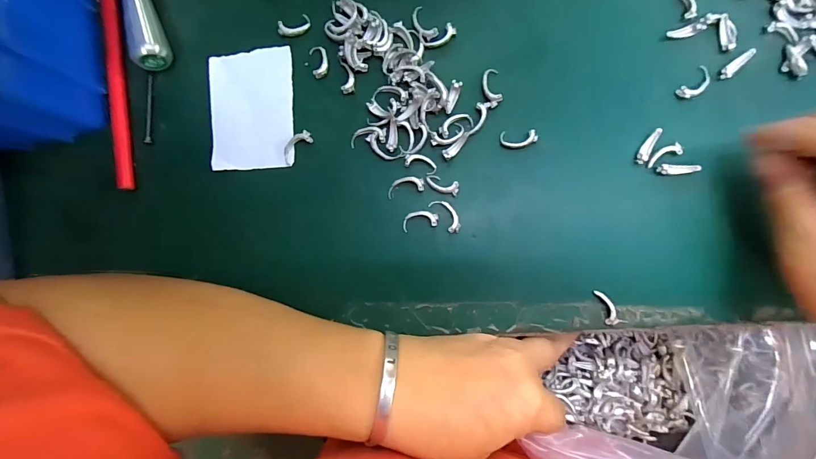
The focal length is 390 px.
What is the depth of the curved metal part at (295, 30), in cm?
24.1
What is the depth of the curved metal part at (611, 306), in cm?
22.1
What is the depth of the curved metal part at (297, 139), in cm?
24.1
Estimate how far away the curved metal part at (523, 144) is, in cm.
22.9
